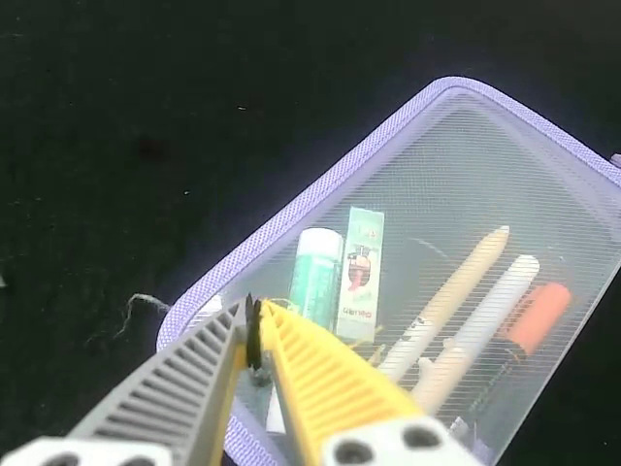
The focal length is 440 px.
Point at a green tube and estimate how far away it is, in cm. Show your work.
Pixel: (314, 272)
Edge pixels: (293, 275), (338, 280)
Size in pixels = √((338 - 293)² + (280 - 275)²) = 45 px
Actual size ≈ 2.0 cm
Depth = focal length · actual size / size in pixels = 440 · 2.0 / 45 = 19.6 cm
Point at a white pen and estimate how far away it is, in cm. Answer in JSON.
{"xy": [485, 311], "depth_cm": 19.9}
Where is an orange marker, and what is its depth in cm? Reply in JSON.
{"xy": [535, 315], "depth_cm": 19.9}
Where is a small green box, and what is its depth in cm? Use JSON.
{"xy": [363, 263], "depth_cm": 20.0}
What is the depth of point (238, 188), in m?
0.217
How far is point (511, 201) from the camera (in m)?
0.227
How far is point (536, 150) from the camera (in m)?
0.243
